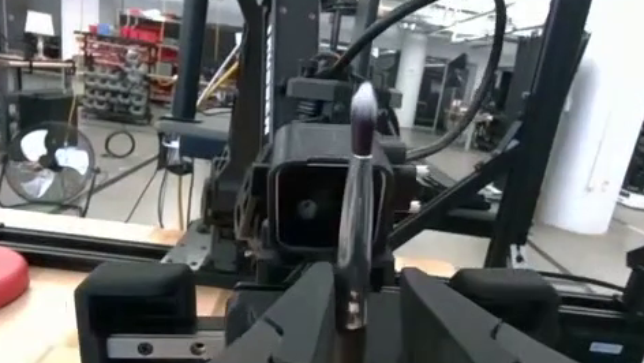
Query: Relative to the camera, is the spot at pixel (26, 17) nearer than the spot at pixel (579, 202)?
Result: no
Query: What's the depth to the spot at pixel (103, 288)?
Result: Somewhere near 0.5 ft.
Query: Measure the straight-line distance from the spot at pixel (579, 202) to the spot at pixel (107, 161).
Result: It's about 13.3 ft.
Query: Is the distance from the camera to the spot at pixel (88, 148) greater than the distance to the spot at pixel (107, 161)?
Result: no
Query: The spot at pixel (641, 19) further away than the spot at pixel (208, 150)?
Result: yes
